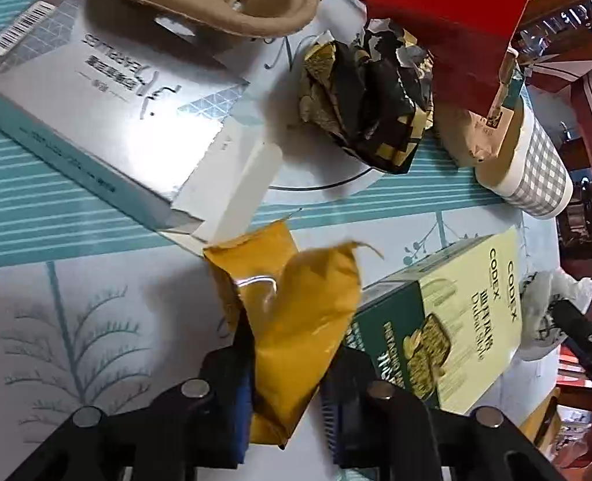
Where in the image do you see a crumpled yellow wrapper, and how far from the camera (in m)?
(291, 320), 0.094 m

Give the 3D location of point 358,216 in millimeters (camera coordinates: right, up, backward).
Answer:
(30, 11, -168)

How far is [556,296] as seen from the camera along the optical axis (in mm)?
199

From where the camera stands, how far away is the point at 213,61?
0.119 metres

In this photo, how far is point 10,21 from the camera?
0.093 meters

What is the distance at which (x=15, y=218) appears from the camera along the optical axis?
0.319 feet

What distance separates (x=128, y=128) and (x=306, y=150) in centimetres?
8.1

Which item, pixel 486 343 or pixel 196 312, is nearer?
pixel 196 312

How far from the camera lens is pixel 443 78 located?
0.499 ft

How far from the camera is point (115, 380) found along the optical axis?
0.365 feet

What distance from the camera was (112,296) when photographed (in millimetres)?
114

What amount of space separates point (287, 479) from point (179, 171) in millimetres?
142

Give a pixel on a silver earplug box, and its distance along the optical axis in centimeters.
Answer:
[108,101], 9.9 centimeters

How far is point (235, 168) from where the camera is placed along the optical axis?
14.0 cm

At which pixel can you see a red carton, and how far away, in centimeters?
[462, 13], 12.1 centimeters

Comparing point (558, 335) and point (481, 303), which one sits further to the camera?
point (558, 335)

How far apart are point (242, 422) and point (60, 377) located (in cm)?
7.7

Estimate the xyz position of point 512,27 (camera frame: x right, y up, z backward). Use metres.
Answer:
(0.093, 0.088, -0.110)

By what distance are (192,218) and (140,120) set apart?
3.8 centimetres

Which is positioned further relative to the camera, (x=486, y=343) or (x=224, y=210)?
(x=486, y=343)
